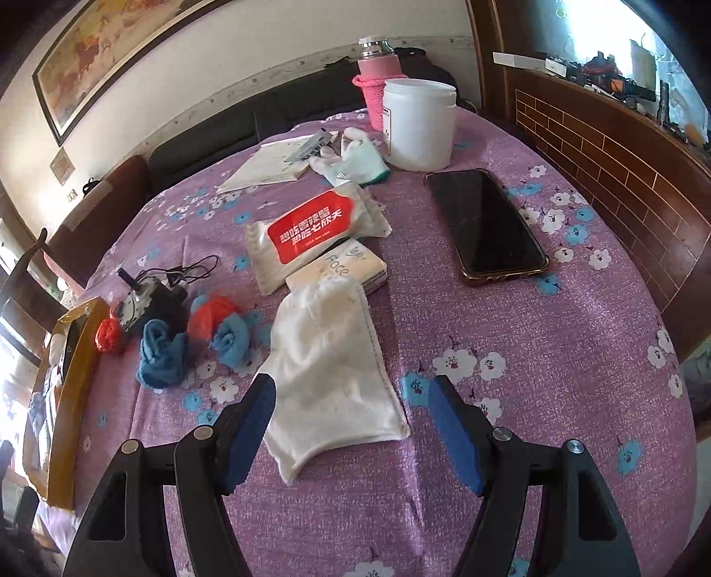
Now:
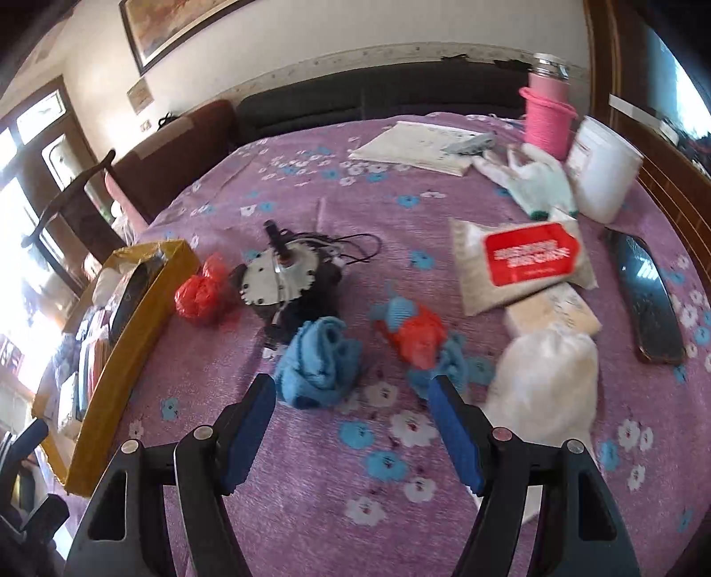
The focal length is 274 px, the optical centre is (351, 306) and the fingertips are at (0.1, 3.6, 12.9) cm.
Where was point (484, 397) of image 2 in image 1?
[268, 355]
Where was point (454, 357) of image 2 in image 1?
[230, 327]
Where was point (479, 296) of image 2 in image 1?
[272, 277]
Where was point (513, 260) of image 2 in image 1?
[295, 238]
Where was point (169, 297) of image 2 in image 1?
[93, 340]
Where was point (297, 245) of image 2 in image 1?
[147, 278]
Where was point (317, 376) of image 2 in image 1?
[151, 360]
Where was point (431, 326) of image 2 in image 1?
[211, 309]
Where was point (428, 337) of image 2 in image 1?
[207, 317]
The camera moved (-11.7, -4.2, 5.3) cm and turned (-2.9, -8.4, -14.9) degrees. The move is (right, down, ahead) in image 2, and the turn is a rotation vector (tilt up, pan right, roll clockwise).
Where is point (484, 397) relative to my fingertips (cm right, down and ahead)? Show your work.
Same point in image 1: (268, 355)
Lens distortion: too large to triangulate
Depth by eye ≈ 14.8 cm
Right of the camera ≈ 8.2 cm
Down from the camera ≈ 5.7 cm
Offset = (right, down, depth) − fingertips = (8.2, 5.7, 14.8) − (0.1, 3.6, 12.9) = (8.1, 2.1, 1.9) cm
If I closed now, would that point be between the fingertips? no
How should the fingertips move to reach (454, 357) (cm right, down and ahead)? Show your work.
Same point in image 1: (230, 327)
Lens distortion: too large to triangulate
Depth by eye ≈ 14.2 cm
Right of the camera ≈ 5.7 cm
Down from the camera ≈ 2.8 cm
Offset = (right, down, depth) − fingertips = (5.7, 2.8, 14.2) − (0.1, 3.6, 12.9) = (5.6, -0.8, 1.3) cm
If I closed now, would that point be between the fingertips? no
